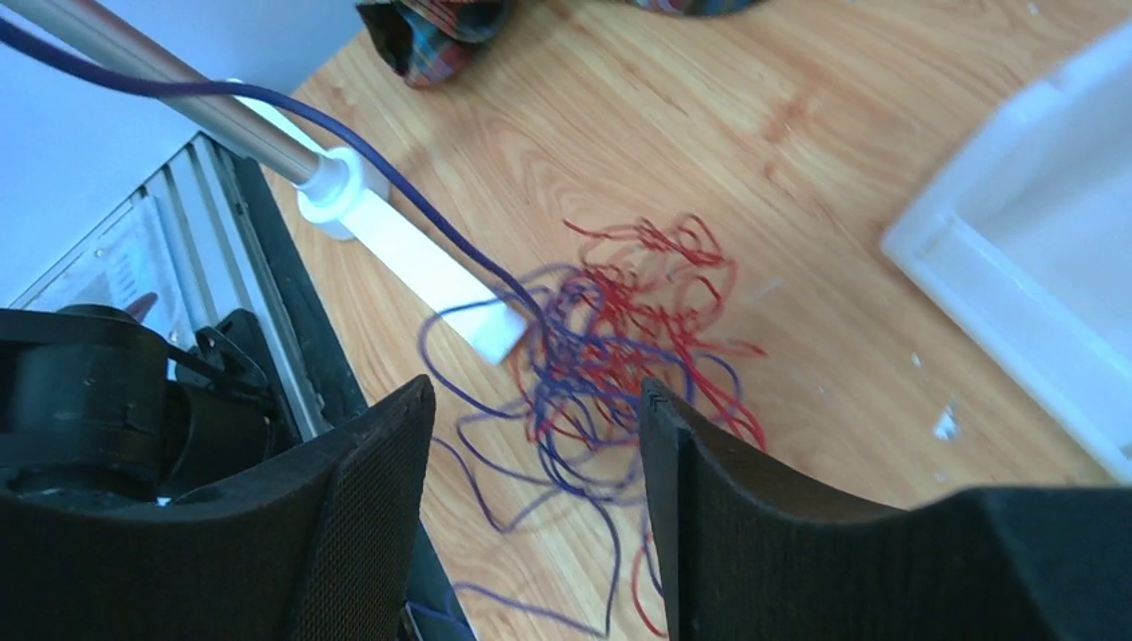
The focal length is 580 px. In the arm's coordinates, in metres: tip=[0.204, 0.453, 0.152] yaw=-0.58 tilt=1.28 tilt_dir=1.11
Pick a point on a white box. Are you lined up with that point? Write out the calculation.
White box: at (1027, 293)
Where the gripper would land, going straight down: (654, 464)
Gap right in the image ≈ 0.144 m
Gap up in the image ≈ 0.045 m
Image right, in the arm's axes = (cos(yaw), sin(yaw)) = (cos(-0.58), sin(-0.58)) = (0.836, -0.548)
Image up, in the arm's axes = (-sin(yaw), cos(yaw)) = (0.548, 0.836)
Move = gap right · image right + gap up · image up = 0.144 · (0.836, -0.548) + 0.045 · (0.548, 0.836) = (0.145, -0.041) m
Goal = tip + move = (0.204, 0.453) + (0.145, -0.041) = (0.349, 0.412) m
Distance to move = √(0.145² + (-0.041)²) = 0.151 m
Lined up (within 0.02 m)? 0.151 ≥ 0.02, so no
